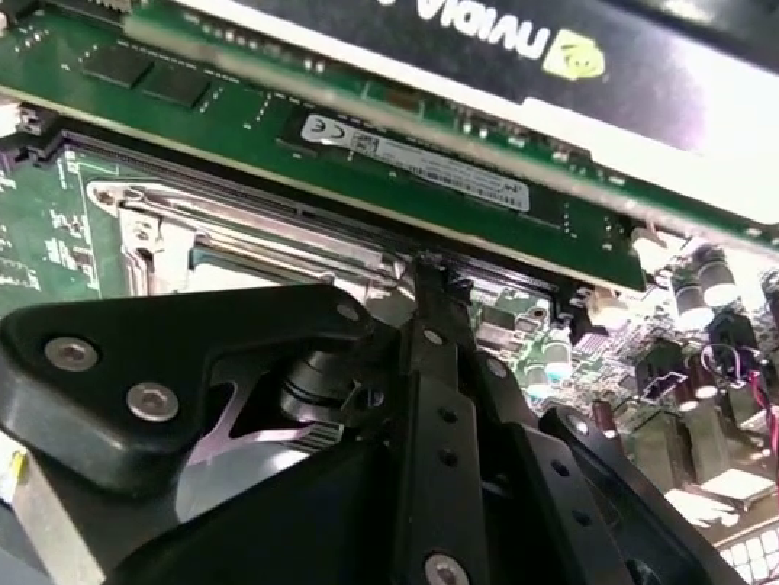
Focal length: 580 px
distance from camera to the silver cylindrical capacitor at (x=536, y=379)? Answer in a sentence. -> The camera sees the silver cylindrical capacitor at (x=536, y=379) at a depth of 181 millimeters.
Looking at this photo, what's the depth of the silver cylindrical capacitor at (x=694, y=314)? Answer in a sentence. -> The distance between the lens and the silver cylindrical capacitor at (x=694, y=314) is 148 millimeters.
